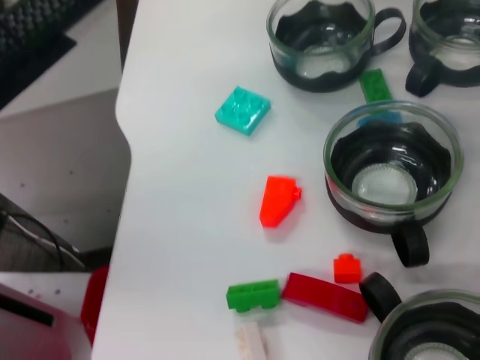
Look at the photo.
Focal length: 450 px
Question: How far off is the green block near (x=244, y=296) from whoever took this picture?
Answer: 0.266 m

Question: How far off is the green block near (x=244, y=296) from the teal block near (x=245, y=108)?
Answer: 0.144 m

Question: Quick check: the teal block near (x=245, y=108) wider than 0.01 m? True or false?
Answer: True

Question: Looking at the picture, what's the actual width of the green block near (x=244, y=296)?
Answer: 0.015 m

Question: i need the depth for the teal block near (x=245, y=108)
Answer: 0.342 m

